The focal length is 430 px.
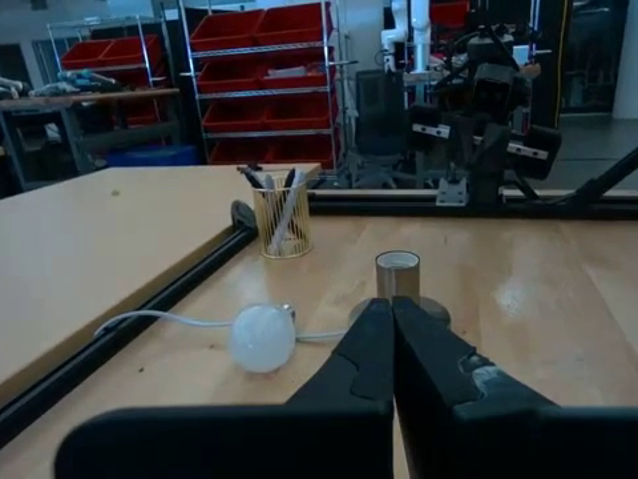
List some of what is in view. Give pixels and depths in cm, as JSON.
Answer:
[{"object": "bulb", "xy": [262, 337], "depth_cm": 36.7}, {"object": "socket", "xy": [398, 276], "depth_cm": 37.9}]

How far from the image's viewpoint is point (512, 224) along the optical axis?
674 millimetres

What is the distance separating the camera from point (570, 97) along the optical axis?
4.968 m

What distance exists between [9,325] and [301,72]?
320.2 cm

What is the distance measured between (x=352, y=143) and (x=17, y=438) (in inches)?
140.56

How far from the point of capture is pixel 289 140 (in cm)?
364.1

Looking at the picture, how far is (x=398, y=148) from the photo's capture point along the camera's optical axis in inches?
138.15

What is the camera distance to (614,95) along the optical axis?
4.752m

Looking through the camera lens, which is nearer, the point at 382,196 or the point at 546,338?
the point at 546,338

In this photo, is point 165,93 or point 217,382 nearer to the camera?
point 217,382

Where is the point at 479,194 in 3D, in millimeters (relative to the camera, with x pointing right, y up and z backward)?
(271, 75, -707)

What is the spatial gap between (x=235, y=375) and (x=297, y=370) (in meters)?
0.055

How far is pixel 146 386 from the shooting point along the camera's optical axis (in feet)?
1.269

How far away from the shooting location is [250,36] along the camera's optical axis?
132.66 inches

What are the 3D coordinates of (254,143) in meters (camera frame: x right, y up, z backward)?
(-0.536, 0.817, -3.713)

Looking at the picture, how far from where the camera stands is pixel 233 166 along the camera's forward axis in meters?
1.286

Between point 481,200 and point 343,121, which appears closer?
point 481,200

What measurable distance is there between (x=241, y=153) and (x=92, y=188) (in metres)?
2.677
